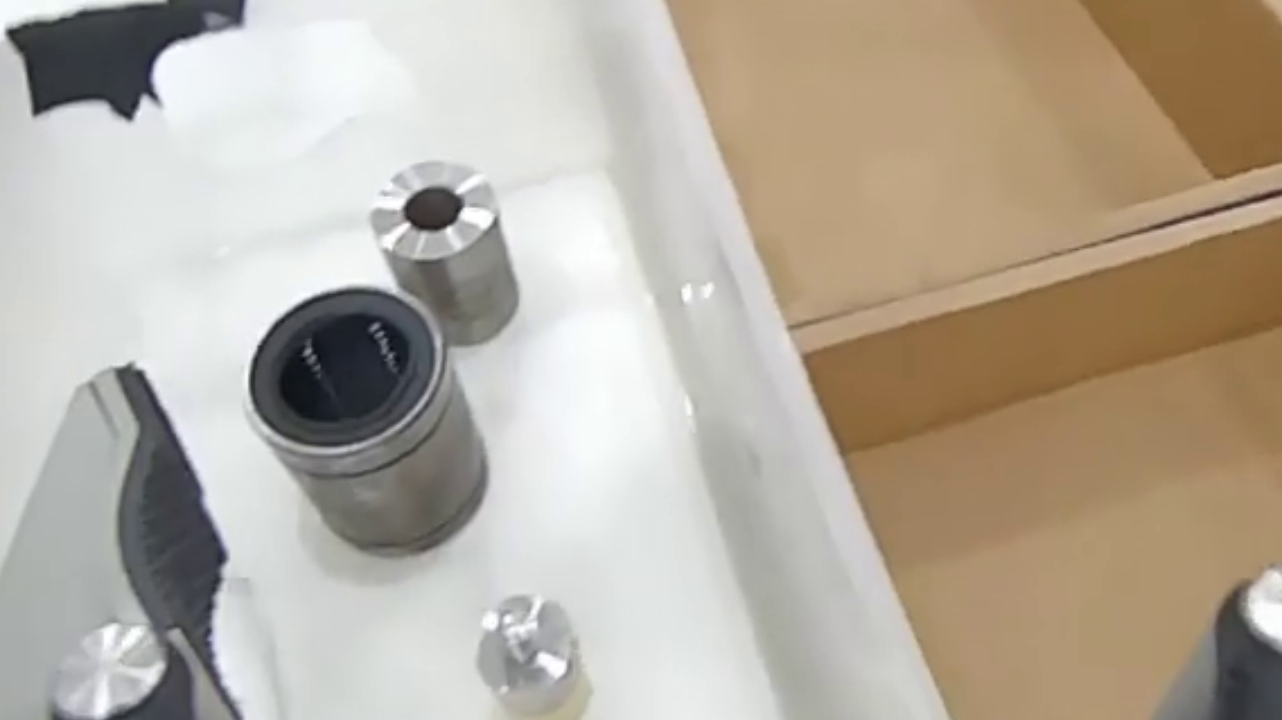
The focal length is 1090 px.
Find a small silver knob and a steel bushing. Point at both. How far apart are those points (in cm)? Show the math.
Small silver knob: at (533, 657), depth ≈ 27.7 cm
Steel bushing: at (436, 253), depth ≈ 32.0 cm
Difference across the image ≈ 11.2 cm
Depth difference = 32.0 - 27.7 = 4.3 cm
Straight-line distance = sqrt(difference across the image^2 + depth difference^2) = sqrt(11.2^2 + 4.3^2) = 12.0 cm
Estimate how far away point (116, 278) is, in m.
0.367
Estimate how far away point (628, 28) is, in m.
0.328
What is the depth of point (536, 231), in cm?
38.6
